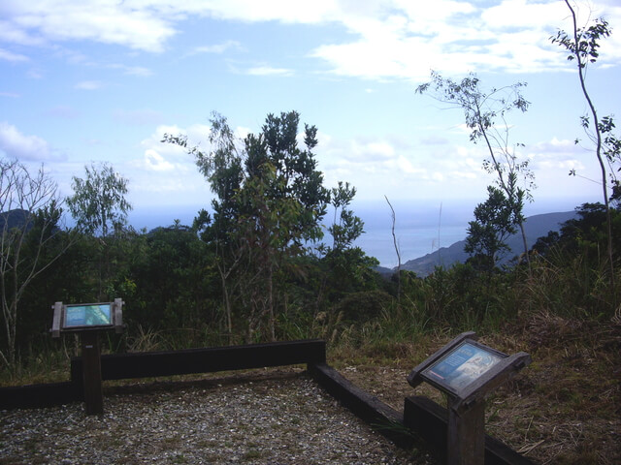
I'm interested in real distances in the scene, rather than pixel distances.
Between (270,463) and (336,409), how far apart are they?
95 cm

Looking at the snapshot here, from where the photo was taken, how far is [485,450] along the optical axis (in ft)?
8.38

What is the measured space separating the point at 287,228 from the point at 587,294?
292 centimetres

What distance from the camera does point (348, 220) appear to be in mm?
7215

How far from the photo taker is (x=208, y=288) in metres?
6.20

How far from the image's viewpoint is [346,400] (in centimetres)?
385

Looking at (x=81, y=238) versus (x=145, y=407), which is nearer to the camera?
(x=145, y=407)

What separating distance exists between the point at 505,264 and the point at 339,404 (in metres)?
3.49

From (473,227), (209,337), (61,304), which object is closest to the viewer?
(61,304)

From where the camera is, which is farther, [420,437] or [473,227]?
[473,227]

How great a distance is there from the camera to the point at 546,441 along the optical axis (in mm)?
3018

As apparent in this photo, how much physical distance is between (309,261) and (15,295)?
11.1 ft

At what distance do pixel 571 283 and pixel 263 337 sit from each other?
3153 mm

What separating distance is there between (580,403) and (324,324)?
315 cm

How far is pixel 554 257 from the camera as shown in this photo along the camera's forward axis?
604 cm

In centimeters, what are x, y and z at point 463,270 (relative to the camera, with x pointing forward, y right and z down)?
(629, 175, 44)

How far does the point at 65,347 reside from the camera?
17.5ft

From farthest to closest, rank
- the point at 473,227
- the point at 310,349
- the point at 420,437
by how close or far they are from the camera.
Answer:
the point at 473,227
the point at 310,349
the point at 420,437

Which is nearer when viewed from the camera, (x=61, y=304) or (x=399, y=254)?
(x=61, y=304)

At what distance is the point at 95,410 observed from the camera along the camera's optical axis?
3779 millimetres

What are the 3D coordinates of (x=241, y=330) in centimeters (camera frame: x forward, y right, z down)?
(604, -76, 109)

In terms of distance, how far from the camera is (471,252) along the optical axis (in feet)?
22.7

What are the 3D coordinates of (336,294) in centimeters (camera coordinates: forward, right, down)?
(733, 34, 82)
